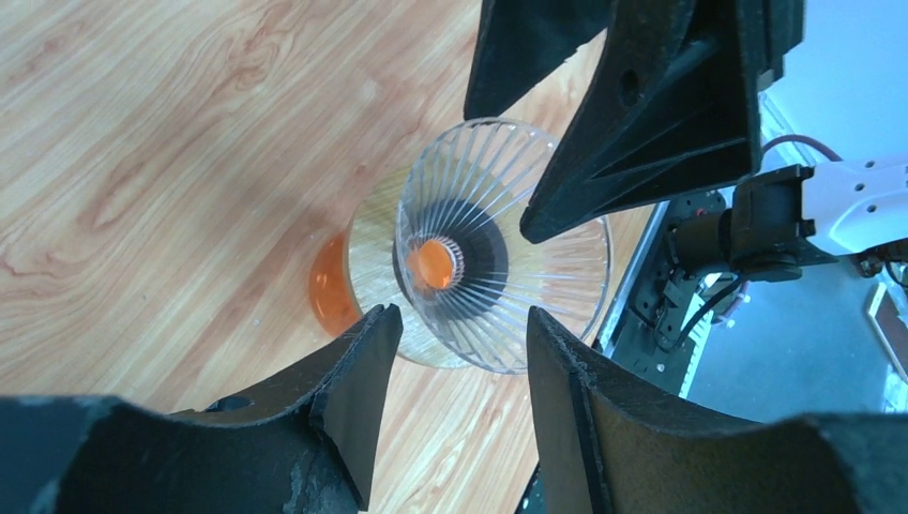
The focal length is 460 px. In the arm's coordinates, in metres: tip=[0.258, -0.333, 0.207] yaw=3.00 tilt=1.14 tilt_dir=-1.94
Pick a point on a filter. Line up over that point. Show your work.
Filter: at (478, 275)
Where the gripper would land: (439, 318)
Error right in the image ≈ 0.044 m
Error up in the image ≈ 0.026 m
Image right, in the arm's axes = (cos(yaw), sin(yaw)) = (cos(3.00), sin(3.00)) = (-0.990, 0.141)
Image up, in the arm's axes = (-sin(yaw), cos(yaw)) = (-0.141, -0.990)
Move = error right * image right + error up * image up = 0.044 * (-0.990, 0.141) + 0.026 * (-0.141, -0.990) = (-0.047, -0.020) m
Target = tip + move = (0.258, -0.333) + (-0.047, -0.020) = (0.211, -0.353) m
Length of the move = sqrt((-0.047)^2 + (-0.020)^2) = 0.051 m
Already lined up (within 0.02 m)? 0.051 >= 0.02, so no
